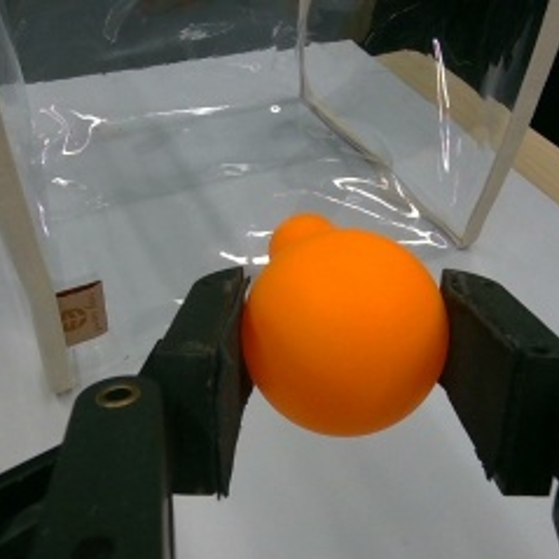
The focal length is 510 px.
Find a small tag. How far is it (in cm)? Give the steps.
Position in the image: (83, 298)
Edge pixels: (61, 318), (104, 309)
Size in the image = √((104 - 61)² + (318 - 309)²) = 44 px
Real size ≈ 1.6 cm
Distance from the camera = focal length × real size / size in the image = 510 × 1.6 / 44 = 18.5 cm
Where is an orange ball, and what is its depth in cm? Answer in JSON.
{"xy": [344, 333], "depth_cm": 7.2}
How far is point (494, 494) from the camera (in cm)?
21.8
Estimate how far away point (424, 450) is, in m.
0.228
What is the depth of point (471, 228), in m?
0.309
